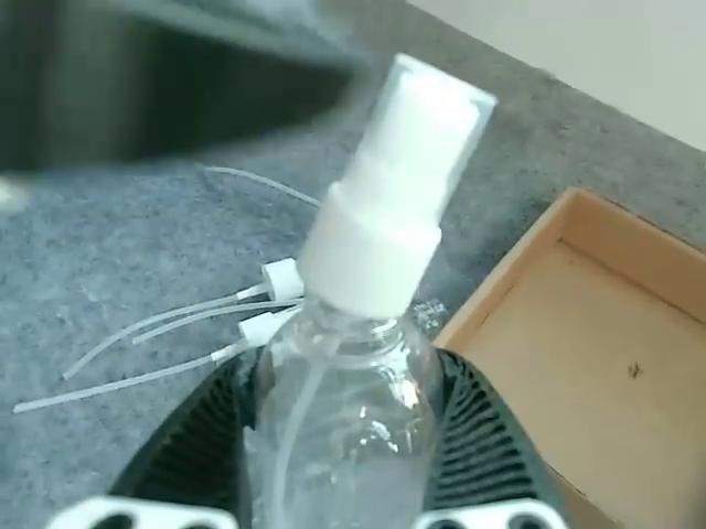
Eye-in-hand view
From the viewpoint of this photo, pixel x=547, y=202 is 34.3cm away.
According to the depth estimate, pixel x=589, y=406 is 25.3cm from the camera.
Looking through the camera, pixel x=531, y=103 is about 41.2cm away.
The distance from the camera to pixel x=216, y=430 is 9.1cm.
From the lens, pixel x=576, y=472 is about 23.3cm away.
